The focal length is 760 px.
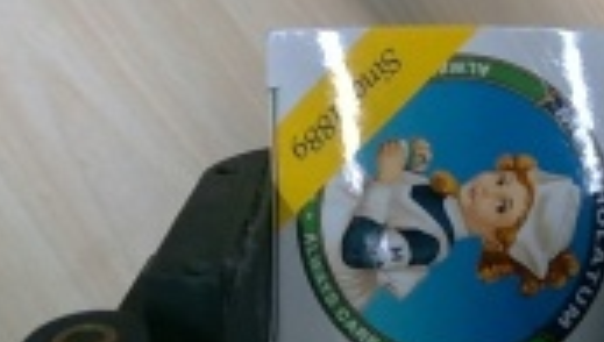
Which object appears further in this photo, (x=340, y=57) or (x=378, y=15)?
(x=378, y=15)

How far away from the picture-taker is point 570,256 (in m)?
0.089

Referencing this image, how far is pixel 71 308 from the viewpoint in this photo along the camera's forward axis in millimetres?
184

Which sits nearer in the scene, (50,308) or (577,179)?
(577,179)

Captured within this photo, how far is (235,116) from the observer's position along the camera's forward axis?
0.183m

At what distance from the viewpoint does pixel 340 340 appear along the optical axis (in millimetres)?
91

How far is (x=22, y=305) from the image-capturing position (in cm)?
18.5

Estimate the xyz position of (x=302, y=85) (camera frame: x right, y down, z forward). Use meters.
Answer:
(0.000, -0.010, 0.092)

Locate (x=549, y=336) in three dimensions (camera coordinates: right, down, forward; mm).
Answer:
(30, 20, 89)

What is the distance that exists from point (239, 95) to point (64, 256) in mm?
55

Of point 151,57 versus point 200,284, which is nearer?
point 200,284

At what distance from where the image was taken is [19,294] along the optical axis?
0.185 m

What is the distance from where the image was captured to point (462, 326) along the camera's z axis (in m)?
0.089

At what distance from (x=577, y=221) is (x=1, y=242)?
0.463 ft

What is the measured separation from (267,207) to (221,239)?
14mm

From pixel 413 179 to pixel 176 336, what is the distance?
0.033 m

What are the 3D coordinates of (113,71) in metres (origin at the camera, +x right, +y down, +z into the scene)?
(-0.044, -0.024, 0.184)

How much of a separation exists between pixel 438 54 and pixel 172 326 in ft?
0.143

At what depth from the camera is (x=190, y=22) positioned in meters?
0.184

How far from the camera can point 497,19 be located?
18.1cm

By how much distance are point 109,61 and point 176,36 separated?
0.054 ft
